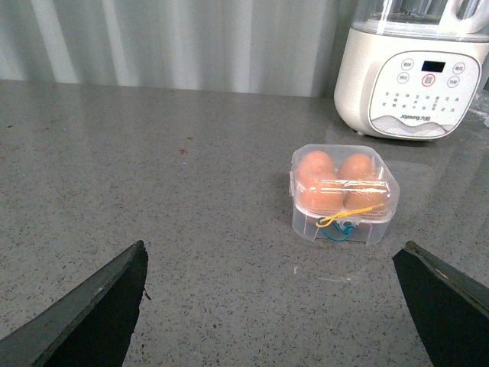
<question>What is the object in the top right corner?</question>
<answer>a white countertop appliance</answer>
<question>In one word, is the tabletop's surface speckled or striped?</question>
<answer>Speckled</answer>
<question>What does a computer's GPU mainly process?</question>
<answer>graphics and images</answer>
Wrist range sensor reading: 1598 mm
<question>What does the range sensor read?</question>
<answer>1598 mm</answer>
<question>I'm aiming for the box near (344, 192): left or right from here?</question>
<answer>Confirmed: right.</answer>
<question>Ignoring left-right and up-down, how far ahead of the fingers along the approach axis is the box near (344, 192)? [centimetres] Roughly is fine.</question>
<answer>Approximately 17cm.</answer>
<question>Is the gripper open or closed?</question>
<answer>The gripper is open.</answer>
